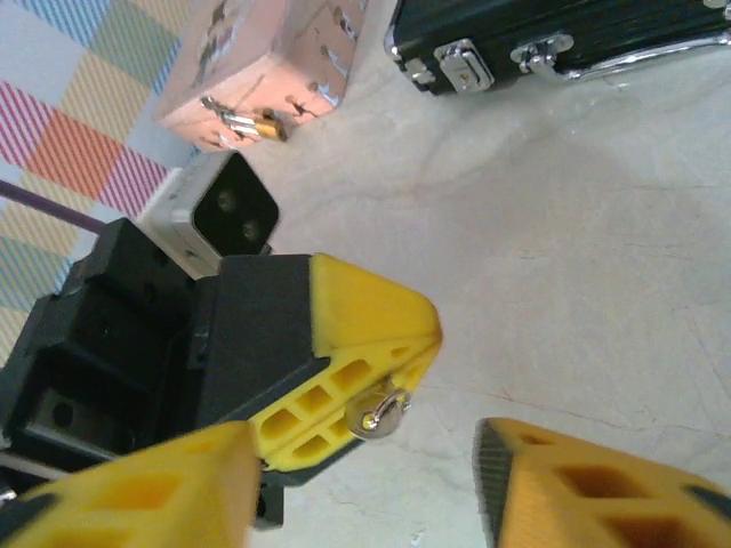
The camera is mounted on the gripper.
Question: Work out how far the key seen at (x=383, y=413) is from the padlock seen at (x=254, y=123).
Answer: 41.7 centimetres.

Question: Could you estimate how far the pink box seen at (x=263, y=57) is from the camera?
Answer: 38.9 centimetres.

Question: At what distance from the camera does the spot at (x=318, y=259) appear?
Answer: 12.6 centimetres.

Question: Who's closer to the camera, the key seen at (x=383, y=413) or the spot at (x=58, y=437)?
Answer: The spot at (x=58, y=437).

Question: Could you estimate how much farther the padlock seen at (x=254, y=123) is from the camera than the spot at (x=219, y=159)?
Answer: 29.3 centimetres.

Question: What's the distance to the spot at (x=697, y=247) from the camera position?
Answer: 20.5 centimetres.

